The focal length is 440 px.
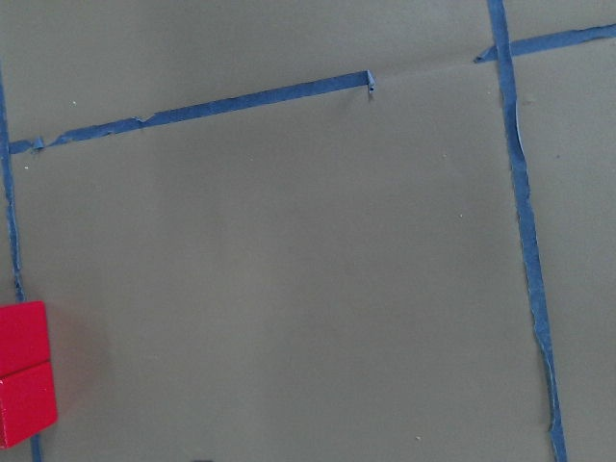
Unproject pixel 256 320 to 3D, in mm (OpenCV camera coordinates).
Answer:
(-39, 67, 332)

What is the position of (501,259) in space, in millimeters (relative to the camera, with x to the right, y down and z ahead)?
(130, 20, 300)

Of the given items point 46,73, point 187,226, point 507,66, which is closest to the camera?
point 507,66

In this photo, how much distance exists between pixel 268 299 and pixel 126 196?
0.459ft

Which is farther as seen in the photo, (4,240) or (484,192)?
(4,240)

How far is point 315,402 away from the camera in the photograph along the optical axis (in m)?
0.323

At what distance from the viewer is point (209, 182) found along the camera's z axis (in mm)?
339

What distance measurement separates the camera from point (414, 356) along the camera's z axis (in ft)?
1.018

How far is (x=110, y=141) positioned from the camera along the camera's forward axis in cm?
35.5

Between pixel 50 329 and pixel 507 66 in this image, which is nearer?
pixel 507 66

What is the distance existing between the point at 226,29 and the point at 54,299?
25.6cm

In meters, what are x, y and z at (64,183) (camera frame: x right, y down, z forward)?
(-0.199, -0.038, 0.362)

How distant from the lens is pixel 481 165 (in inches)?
11.94

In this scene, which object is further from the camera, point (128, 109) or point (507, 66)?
point (128, 109)

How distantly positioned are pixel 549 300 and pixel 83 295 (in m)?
0.347

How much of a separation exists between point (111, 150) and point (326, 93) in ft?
0.581

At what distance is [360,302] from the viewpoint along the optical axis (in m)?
0.318

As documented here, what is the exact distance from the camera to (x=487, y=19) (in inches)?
11.95

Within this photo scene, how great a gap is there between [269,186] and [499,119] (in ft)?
0.544

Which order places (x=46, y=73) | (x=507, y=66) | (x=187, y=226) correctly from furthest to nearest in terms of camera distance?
(x=46, y=73) > (x=187, y=226) > (x=507, y=66)

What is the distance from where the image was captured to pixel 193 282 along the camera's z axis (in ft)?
1.119

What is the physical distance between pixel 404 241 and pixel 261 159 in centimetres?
12.1

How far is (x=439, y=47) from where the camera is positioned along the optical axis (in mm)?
309
